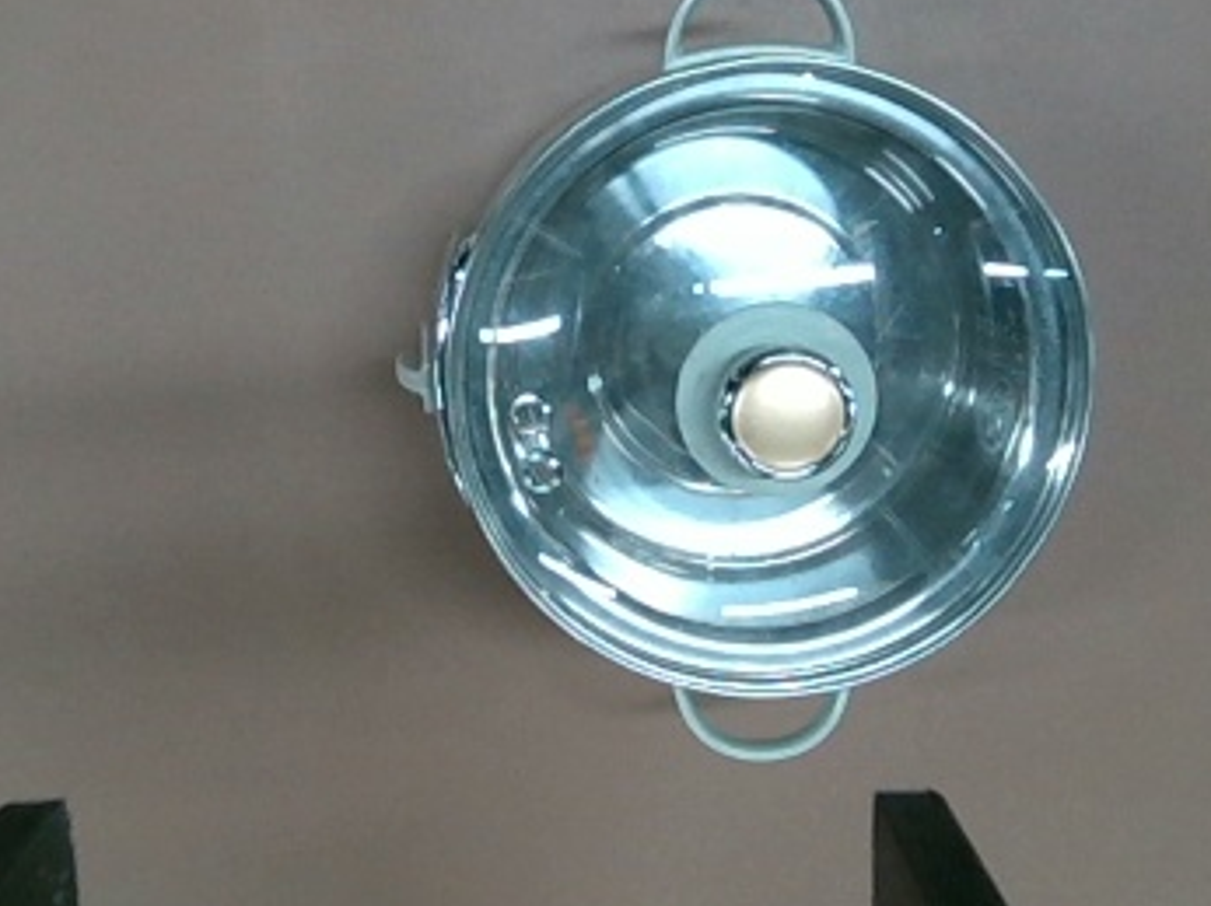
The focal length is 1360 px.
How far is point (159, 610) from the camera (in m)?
0.653
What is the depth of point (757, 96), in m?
0.507
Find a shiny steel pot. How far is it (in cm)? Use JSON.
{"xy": [754, 372], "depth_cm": 45.6}
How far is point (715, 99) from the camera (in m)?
0.506
